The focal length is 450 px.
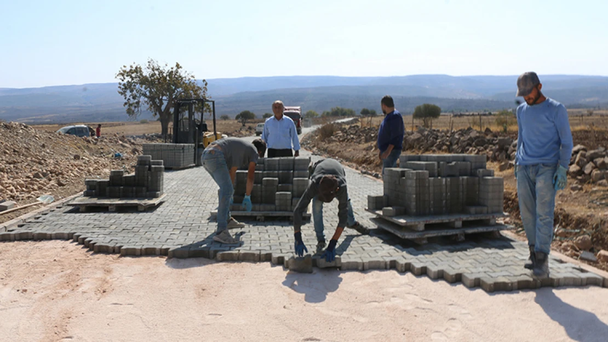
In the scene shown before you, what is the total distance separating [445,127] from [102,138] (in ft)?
75.4

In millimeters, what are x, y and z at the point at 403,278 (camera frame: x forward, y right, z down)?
(4855, 1085, 1177)

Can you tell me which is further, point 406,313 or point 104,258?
point 104,258

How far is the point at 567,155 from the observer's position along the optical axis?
4.45m

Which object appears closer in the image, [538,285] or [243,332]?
[243,332]

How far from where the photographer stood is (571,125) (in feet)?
87.2

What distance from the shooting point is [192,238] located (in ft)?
20.2

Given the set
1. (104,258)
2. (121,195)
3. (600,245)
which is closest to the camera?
(104,258)

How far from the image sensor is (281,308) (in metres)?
4.15

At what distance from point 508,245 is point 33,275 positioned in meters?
5.84

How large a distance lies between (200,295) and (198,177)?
355 inches

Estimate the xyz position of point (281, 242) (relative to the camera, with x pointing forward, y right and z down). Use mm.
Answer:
(5988, -299, 958)

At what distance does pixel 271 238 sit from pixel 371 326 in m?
2.62

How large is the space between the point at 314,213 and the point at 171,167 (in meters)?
10.9

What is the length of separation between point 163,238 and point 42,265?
1.48 metres

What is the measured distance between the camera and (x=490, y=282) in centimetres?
449

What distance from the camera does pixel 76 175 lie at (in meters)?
12.6

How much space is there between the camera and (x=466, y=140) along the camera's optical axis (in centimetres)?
1572

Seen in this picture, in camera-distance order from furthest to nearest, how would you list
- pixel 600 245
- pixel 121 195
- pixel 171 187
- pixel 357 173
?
1. pixel 357 173
2. pixel 171 187
3. pixel 121 195
4. pixel 600 245

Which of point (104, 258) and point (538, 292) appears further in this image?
point (104, 258)

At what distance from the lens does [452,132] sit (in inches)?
767

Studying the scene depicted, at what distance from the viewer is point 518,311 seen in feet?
13.4

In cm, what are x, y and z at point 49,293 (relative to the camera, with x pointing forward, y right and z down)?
(451, -258, 124)
